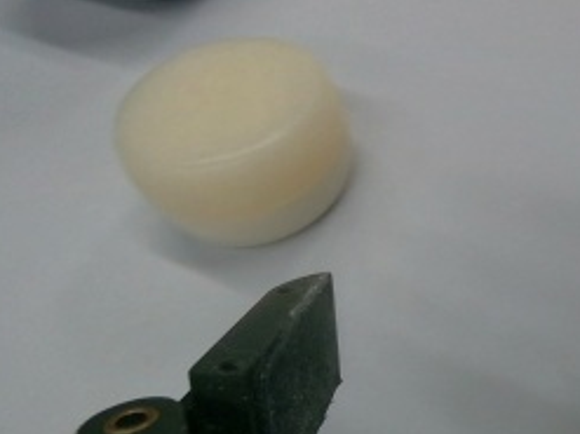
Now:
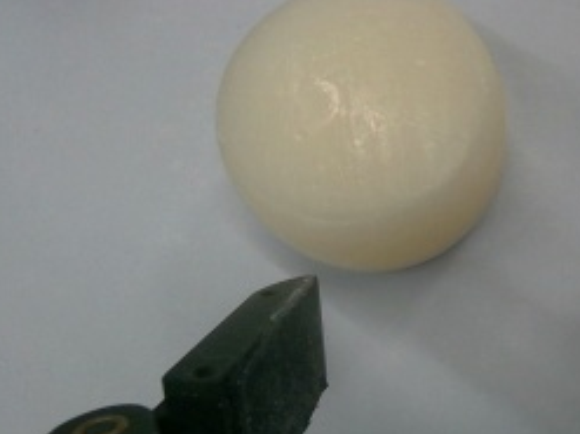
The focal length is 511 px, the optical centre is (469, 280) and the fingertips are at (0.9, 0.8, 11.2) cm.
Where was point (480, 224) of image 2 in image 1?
[340, 209]
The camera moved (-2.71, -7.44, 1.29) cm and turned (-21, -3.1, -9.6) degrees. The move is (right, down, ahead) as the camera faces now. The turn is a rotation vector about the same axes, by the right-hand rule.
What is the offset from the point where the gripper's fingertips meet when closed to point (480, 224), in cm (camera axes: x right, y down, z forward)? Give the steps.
In image 1: (340, 209)
Lens distortion: small
Without the rotation = (340, 209) rotated by (21, 3.1, 9.6) degrees = (386, -21)
Shift in y = -21 - 224 = -245 px
Pixels from centre = -21 - 280 = -301 px
Depth = (focal length × move down - pixels from centre × move ahead) / shift = (511 × (-7.44) - (-301) × 1.29) / (-245) = (-3801.84 - (-388.29)) / (-245) = -3413.55 / (-245) = 13.9 cm
Right of the camera = (x - centre x) × depth / focal length = (480 - 469) × 13.9 / 511 = 0.3 cm
Down from the camera = (y - centre y) × depth / focal length = (224 - 280) × 13.9 / 511 = -1.5 cm
Offset = (right, down, depth) - fingertips = (0.3, -1.5, 13.9) - (0.9, 0.8, 11.2) = (-0.6, -2.3, 2.7) cm
Between the fingers? no
